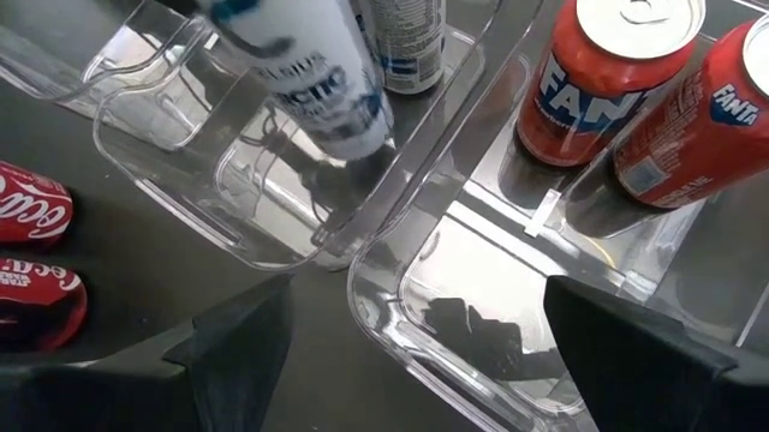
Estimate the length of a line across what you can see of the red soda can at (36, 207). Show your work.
Real size ~ 5.5 cm
Edge pixels: (36, 174), (36, 241)
Apparent size = 241 - 174 = 67 px
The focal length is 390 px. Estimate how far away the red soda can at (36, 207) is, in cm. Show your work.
Depth = focal length * real size / apparent size = 390 * 5.5 / 67 = 32.0 cm
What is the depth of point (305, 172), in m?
0.320
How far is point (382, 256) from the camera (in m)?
0.294
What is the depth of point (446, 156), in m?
0.305
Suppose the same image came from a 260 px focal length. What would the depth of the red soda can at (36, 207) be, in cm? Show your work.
Depth = focal length * real size / apparent size = 260 * 5.5 / 67 = 21.3 cm
